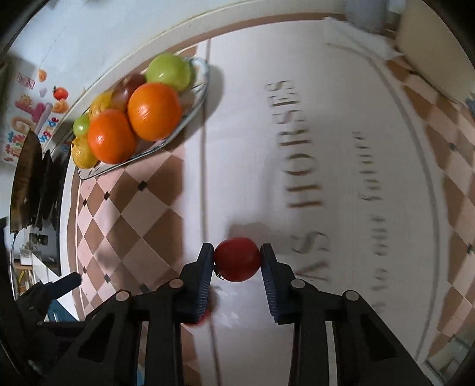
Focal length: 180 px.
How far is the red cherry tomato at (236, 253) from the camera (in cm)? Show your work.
Physical span ≈ 3.0 cm
Edge pixels: (234, 237), (241, 282)
Span in the image = √((241 - 234)² + (282 - 237)²) = 46 px
Depth = focal length · physical span / span in the image = 180 · 3.0 / 46 = 11.7 cm
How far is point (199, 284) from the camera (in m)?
0.077
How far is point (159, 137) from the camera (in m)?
0.162
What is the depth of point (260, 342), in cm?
12.7
